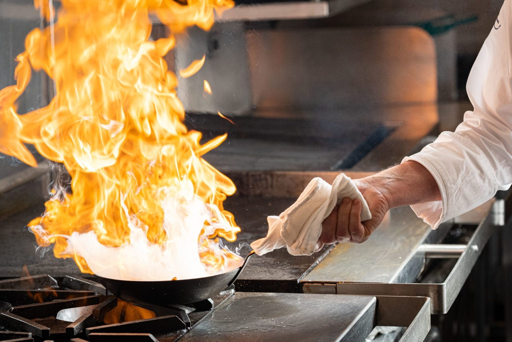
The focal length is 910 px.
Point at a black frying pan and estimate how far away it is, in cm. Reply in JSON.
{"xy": [172, 287], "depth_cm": 147.5}
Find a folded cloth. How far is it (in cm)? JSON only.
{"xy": [308, 217], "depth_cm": 152.7}
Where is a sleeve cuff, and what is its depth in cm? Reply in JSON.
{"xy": [434, 206], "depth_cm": 177.8}
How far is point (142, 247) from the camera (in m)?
1.62
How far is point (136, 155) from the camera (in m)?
2.13
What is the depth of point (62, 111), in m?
2.11
